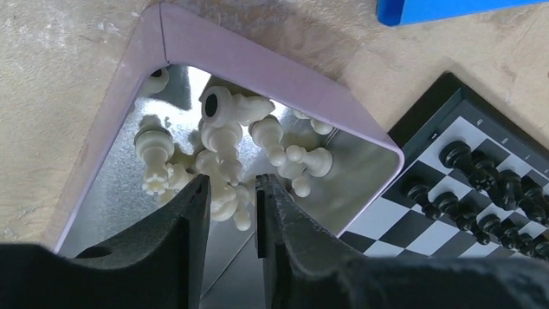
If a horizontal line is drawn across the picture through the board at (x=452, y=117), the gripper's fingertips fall below it.
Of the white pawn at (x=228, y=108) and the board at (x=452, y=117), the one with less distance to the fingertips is the white pawn.
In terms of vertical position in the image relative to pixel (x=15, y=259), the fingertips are further up.
